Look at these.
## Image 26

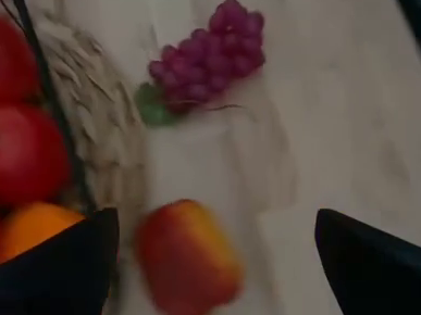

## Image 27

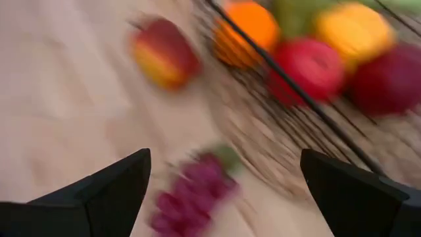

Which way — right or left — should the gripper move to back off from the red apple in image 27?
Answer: Left.
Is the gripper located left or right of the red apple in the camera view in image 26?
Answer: Right.
